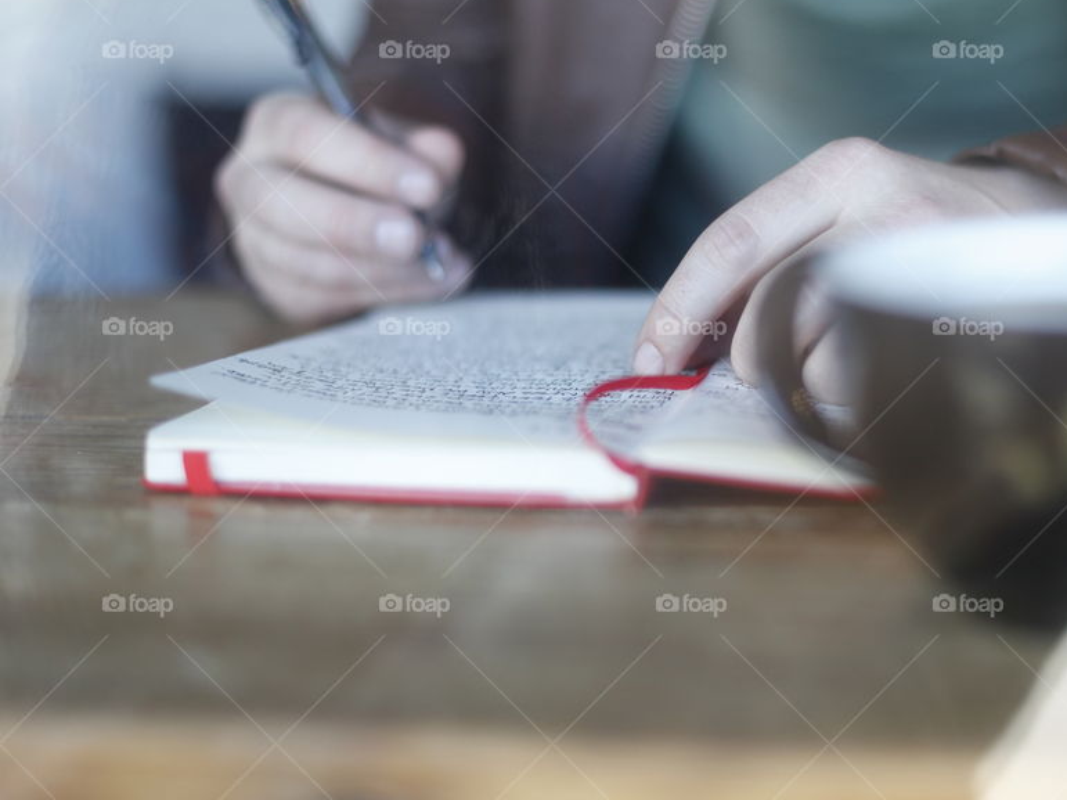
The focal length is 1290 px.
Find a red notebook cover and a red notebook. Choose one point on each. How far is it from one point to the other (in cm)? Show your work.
Red notebook cover: at (464, 496), depth: about 32.5 cm
Red notebook: at (476, 414), depth: about 34.0 cm
Offset across the image: about 2.0 cm
Depth offset = 34.0 - 32.5 = 1.5 cm
Distance = sqrt(offset across the image^2 + depth offset^2) = sqrt(2.0^2 + 1.5^2) = 2.5 cm
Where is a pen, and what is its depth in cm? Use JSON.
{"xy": [332, 83], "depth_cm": 51.8}
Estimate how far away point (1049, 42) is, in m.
0.593
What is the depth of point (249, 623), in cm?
29.9
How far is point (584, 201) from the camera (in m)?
0.626
